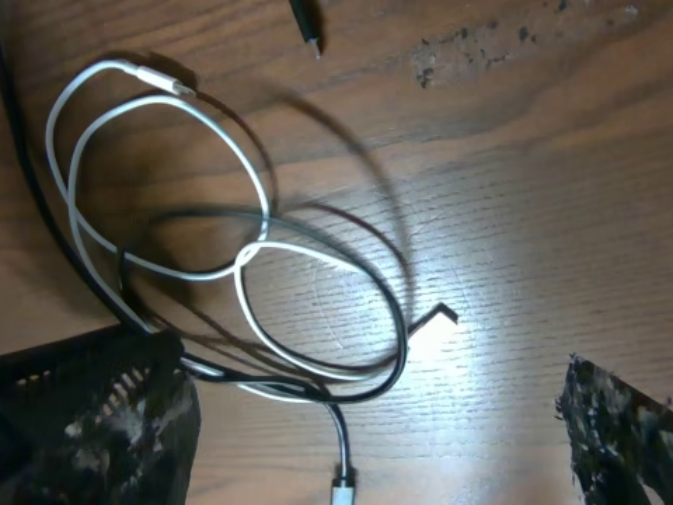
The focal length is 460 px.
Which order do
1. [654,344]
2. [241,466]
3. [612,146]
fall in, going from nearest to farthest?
[612,146] < [654,344] < [241,466]

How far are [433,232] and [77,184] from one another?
18.4cm

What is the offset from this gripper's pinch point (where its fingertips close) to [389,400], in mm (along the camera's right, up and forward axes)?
(24, -49, 162)

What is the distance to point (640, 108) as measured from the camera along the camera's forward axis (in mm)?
165

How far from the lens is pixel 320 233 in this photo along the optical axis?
0.726 feet

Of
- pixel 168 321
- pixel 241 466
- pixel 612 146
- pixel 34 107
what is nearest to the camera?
pixel 612 146

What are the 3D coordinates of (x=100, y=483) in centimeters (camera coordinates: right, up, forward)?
(-3.6, -3.5, 7.2)

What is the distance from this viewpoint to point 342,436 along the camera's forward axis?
0.902 feet

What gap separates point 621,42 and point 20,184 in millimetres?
291

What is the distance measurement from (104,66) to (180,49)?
0.039 metres

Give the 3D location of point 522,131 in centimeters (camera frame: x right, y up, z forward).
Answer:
(7.5, 4.9, 17.9)

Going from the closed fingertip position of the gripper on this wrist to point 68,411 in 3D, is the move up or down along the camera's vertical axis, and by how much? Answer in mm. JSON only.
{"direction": "down", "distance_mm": 31}

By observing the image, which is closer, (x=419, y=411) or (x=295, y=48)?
(x=295, y=48)

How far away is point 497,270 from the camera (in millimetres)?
207

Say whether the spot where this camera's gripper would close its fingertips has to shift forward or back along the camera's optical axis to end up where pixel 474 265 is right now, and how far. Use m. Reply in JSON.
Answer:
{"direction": "forward", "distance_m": 0.114}

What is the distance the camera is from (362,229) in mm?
215

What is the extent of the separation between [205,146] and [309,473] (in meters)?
0.215

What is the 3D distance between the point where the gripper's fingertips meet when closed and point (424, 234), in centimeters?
12.6

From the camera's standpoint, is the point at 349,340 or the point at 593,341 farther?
the point at 349,340

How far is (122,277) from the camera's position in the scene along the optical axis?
0.862 ft

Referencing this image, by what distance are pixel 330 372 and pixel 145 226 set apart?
126mm

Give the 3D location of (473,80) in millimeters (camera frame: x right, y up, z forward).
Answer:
(54, 68, 176)

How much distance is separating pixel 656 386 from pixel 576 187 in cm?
11.4

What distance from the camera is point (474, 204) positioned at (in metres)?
0.196

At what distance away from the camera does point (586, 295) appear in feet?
0.660

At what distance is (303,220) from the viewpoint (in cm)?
22.1

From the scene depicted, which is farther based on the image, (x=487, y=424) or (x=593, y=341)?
(x=487, y=424)
